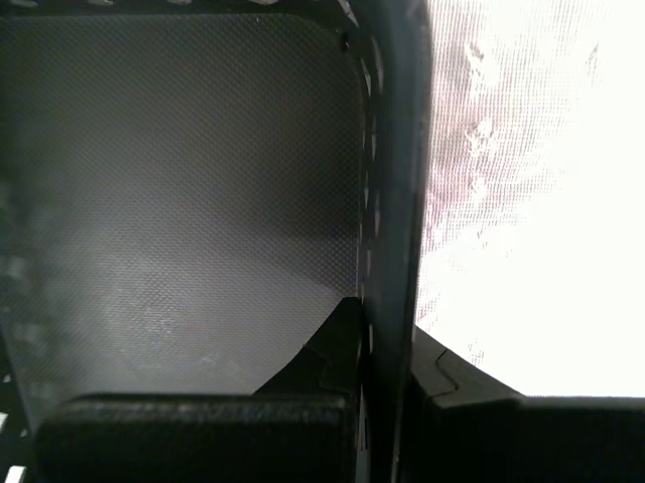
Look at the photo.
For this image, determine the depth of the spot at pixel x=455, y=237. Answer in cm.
11.7 cm.

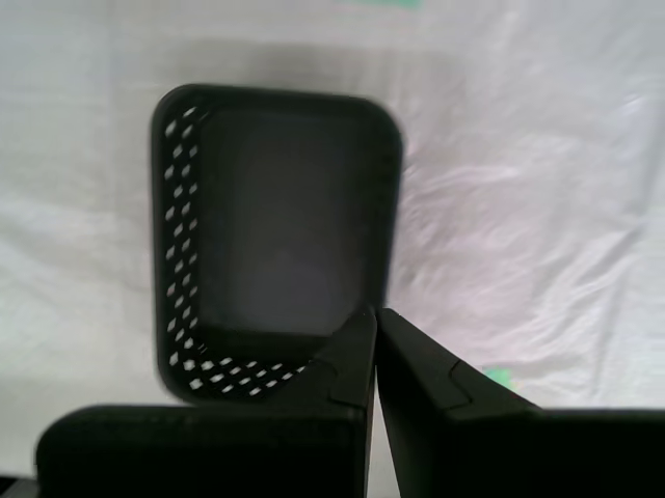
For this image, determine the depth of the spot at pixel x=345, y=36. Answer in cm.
24.9 cm.

